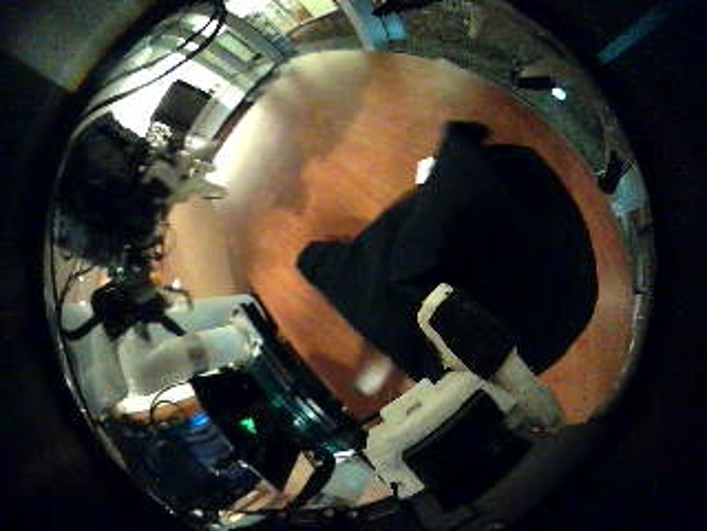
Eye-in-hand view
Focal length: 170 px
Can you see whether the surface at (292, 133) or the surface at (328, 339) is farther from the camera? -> The surface at (292, 133).
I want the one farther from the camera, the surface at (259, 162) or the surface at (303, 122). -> The surface at (259, 162).
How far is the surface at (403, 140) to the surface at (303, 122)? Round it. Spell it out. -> Twenty-two centimetres.
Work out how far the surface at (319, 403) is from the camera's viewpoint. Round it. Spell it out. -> Thirty centimetres.
